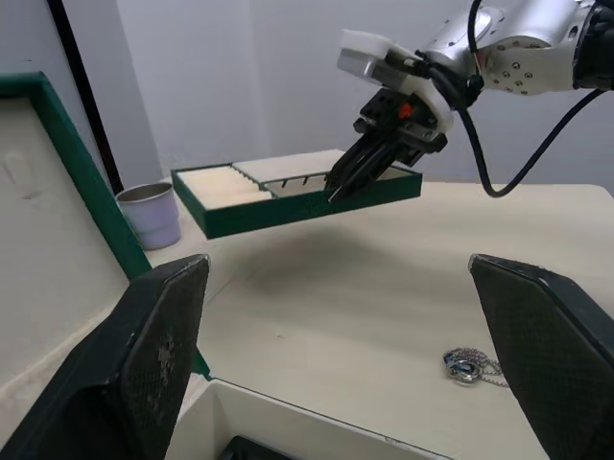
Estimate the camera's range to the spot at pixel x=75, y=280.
7.0 inches
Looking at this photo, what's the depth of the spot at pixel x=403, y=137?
12.1 inches
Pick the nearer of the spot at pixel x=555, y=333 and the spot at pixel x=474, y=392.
the spot at pixel x=555, y=333
